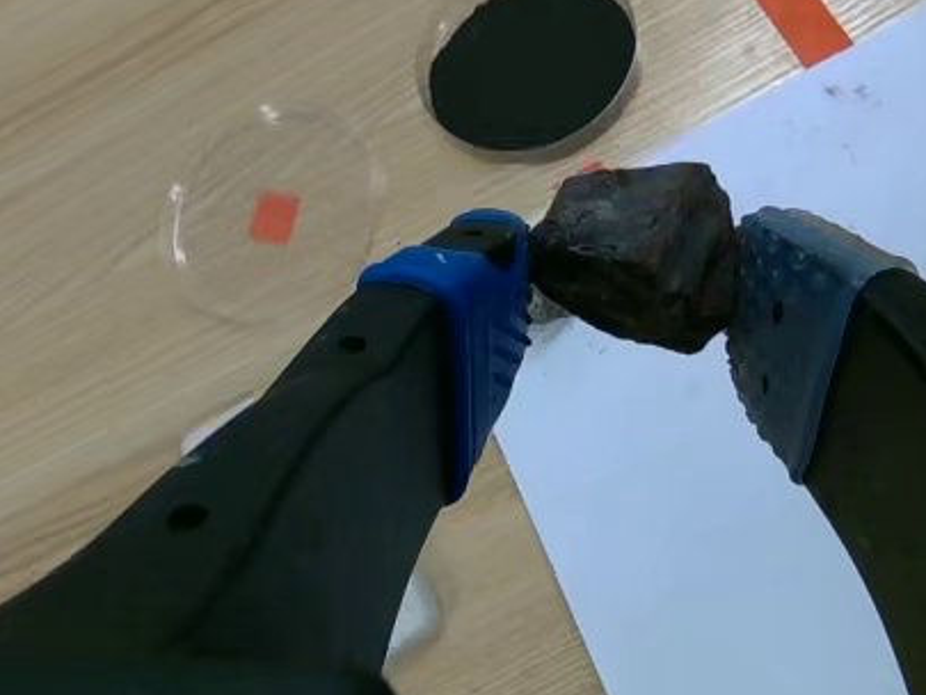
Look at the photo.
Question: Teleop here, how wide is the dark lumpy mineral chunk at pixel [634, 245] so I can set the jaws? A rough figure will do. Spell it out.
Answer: Three centimetres.

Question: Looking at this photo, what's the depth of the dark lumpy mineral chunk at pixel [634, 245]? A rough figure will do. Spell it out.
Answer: Thirteen centimetres.

